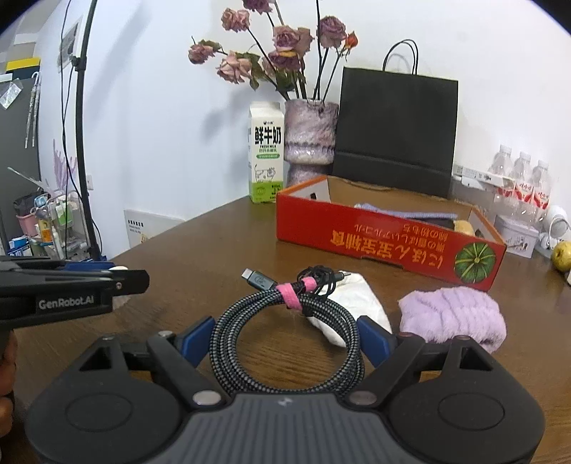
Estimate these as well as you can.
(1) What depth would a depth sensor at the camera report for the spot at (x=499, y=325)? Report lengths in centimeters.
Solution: About 15.4 cm
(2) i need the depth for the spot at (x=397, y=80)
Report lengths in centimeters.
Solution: About 41.4 cm
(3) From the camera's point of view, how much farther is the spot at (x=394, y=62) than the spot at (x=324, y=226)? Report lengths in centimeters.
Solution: About 12.2 cm
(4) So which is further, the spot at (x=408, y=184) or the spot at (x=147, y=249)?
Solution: The spot at (x=408, y=184)
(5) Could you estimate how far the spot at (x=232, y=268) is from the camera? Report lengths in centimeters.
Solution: About 31.7 cm
